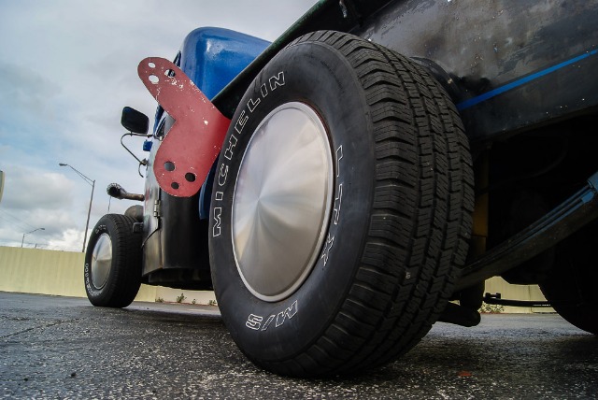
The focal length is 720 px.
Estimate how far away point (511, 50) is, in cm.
151.6
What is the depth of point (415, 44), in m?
1.717
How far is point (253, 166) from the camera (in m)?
1.799
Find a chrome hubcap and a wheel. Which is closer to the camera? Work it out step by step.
Chrome hubcap: pixel (282, 201), depth ≈ 165.1 cm
Wheel: pixel (338, 207), depth ≈ 148.4 cm
Comparison: 148.4 < 165.1
Answer: wheel
